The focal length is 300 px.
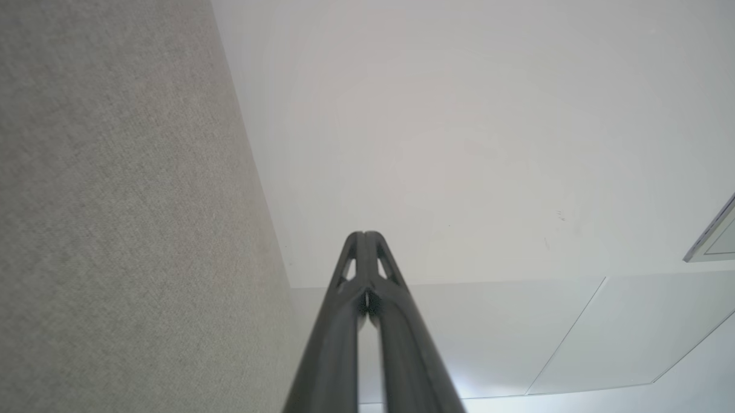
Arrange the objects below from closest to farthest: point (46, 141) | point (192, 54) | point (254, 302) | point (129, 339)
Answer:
1. point (46, 141)
2. point (129, 339)
3. point (192, 54)
4. point (254, 302)

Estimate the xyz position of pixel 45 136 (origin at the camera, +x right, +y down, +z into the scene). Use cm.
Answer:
(-15.1, -3.2, 12.7)

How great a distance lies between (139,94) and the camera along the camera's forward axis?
0.610 ft

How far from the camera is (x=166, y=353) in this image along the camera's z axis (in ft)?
0.684

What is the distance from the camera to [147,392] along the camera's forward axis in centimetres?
19.2

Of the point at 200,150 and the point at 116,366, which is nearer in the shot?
the point at 116,366

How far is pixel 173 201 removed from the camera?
0.218 meters

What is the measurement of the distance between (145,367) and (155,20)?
245mm

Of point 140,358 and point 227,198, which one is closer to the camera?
point 140,358

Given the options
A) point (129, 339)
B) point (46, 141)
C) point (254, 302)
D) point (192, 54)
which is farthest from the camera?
point (254, 302)

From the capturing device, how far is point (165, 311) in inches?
8.18

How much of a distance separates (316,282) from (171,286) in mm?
646

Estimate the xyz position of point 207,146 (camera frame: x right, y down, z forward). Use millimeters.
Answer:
(-150, -57, 270)

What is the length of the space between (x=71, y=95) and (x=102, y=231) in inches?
2.89

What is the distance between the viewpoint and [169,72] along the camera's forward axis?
8.57 inches

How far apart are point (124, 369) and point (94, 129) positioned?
14.3 cm

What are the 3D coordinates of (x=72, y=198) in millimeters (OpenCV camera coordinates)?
(-149, -4, 141)

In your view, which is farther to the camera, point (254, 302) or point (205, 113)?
point (254, 302)

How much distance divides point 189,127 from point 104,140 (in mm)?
87

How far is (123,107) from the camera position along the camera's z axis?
0.563ft

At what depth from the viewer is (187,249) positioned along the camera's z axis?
0.765 ft

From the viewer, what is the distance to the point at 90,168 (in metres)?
0.150
